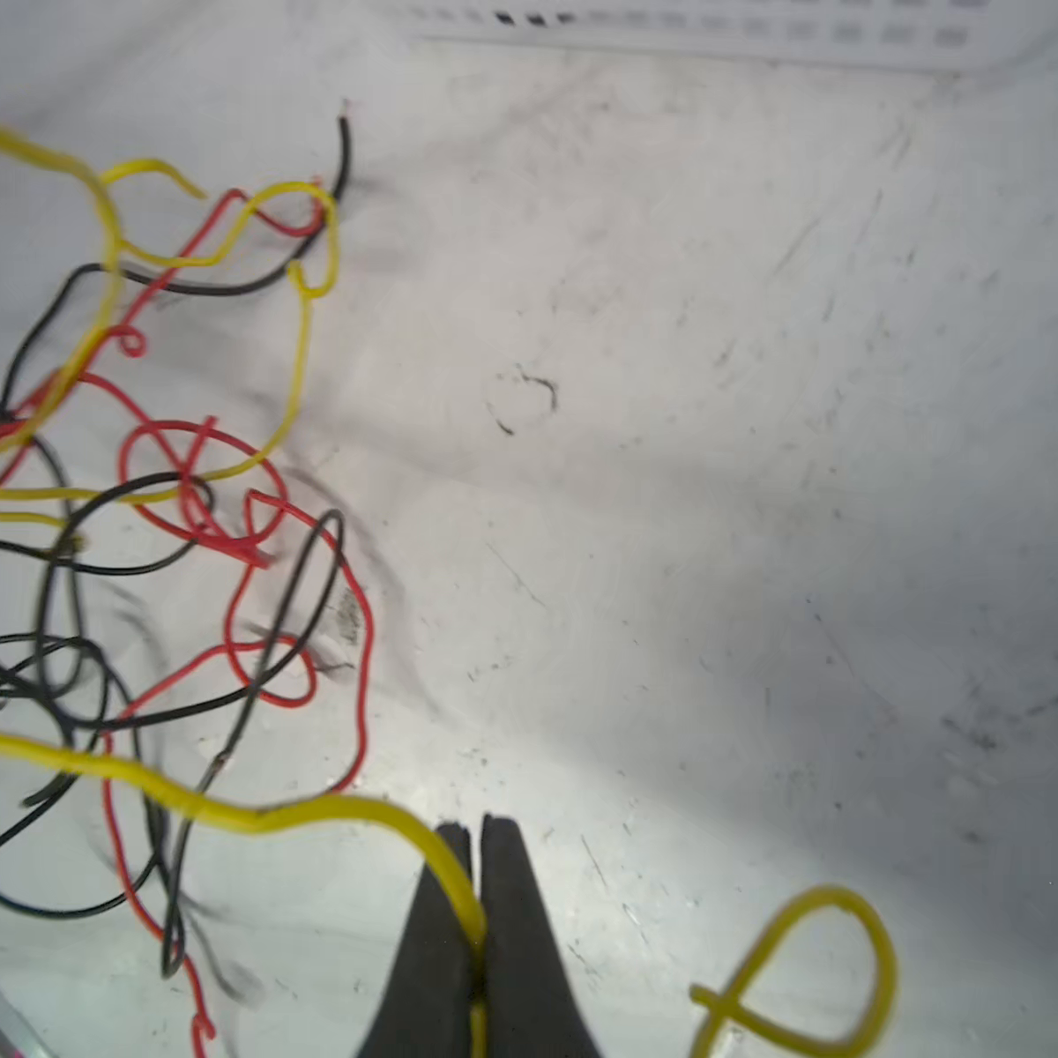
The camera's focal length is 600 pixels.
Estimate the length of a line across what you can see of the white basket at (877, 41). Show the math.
Physical size ≈ 17.5 cm
Edges: (424, 35), (1040, 35)
Apparent size = 1040 − 424 = 616 px
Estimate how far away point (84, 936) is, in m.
0.22
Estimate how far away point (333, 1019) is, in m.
0.18
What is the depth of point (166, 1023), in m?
0.20
